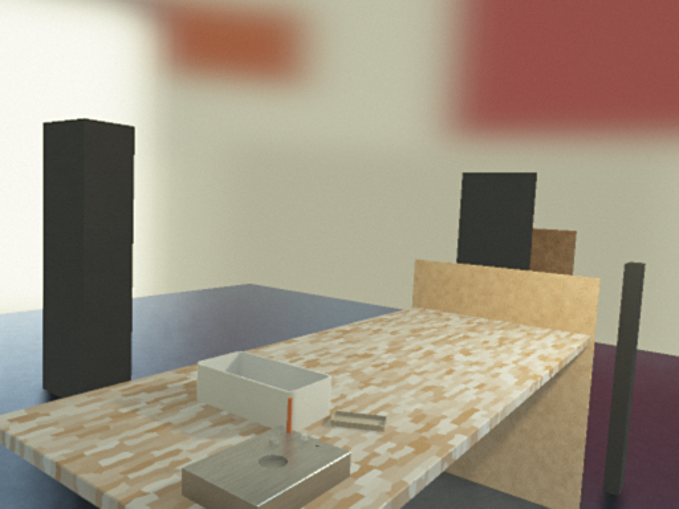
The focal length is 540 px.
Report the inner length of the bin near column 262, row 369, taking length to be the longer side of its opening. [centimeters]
26
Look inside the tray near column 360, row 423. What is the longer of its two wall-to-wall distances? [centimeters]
10
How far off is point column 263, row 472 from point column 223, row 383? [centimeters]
35
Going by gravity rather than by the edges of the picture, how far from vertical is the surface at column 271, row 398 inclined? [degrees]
0
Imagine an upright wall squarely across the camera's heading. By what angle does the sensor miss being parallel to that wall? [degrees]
5
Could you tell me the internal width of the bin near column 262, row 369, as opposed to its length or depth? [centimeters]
13
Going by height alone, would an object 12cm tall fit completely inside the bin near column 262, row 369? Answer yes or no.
No.
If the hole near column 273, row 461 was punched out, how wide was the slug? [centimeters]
4
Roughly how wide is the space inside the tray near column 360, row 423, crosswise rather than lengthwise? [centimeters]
5
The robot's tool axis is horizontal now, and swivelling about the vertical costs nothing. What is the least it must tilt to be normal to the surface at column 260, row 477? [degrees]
90
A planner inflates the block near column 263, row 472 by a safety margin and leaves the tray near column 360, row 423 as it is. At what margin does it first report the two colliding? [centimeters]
14
